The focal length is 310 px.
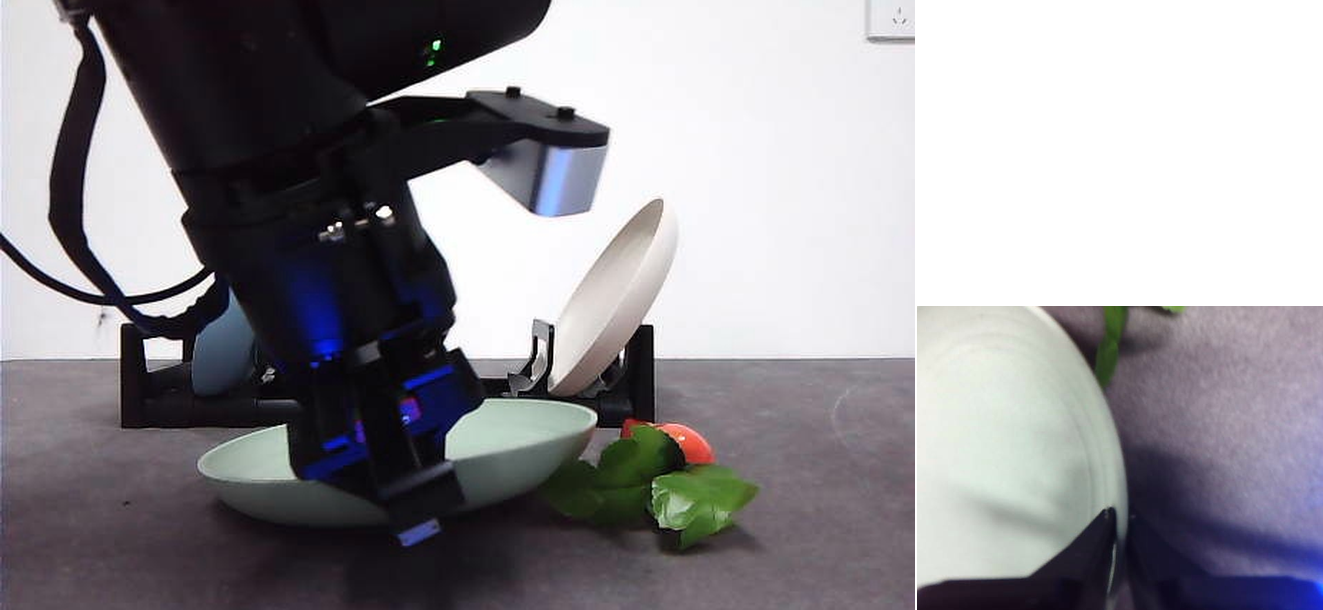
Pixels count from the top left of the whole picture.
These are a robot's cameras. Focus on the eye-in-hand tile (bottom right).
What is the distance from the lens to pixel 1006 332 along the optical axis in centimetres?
15.5

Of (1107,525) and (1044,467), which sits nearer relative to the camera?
(1107,525)

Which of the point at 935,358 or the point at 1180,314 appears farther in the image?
the point at 935,358

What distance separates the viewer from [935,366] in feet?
0.569

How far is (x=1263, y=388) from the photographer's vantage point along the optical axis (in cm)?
12.6

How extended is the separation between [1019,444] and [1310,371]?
137 mm

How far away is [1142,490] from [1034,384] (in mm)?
76

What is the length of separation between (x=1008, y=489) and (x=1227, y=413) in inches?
4.70

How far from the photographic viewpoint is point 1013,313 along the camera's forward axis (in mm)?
150

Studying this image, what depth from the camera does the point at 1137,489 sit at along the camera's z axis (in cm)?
14.8

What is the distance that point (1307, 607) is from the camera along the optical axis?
0.053m

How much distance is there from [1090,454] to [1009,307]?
8.0 cm

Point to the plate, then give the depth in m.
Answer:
(990,446), 0.173 m

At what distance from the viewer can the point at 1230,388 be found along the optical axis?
13.1cm

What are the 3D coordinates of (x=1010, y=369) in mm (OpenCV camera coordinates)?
(-56, -46, 161)

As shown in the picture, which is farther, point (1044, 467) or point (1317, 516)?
point (1044, 467)

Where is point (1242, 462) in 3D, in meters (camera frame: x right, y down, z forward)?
(0.050, 0.002, 0.129)

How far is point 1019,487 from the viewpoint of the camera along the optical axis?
0.169m
